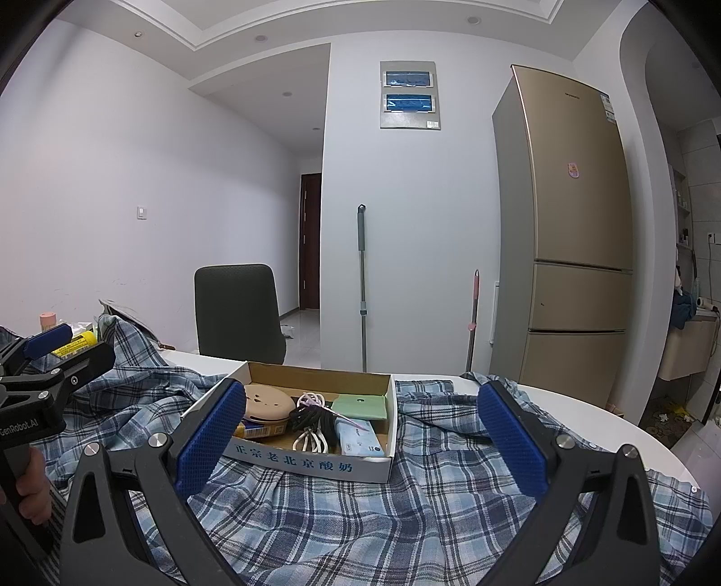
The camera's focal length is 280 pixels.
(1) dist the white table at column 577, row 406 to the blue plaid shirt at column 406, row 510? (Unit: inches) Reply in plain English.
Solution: The white table at column 577, row 406 and the blue plaid shirt at column 406, row 510 are 14 in apart.
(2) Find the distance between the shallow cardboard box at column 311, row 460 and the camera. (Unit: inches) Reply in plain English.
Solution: In this image, the depth of the shallow cardboard box at column 311, row 460 is roughly 9 in.
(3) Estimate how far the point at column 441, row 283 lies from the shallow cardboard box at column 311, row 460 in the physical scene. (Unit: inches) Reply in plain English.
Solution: Going straight from the shallow cardboard box at column 311, row 460 to the point at column 441, row 283 covers 50 in.
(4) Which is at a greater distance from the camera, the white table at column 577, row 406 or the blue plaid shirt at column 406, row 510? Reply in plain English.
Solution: Between the blue plaid shirt at column 406, row 510 and the white table at column 577, row 406, the one that lies farther from the camera is the white table.
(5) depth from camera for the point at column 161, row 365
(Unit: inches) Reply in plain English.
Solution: Judging by eye, the point at column 161, row 365 is 14 in from the camera.
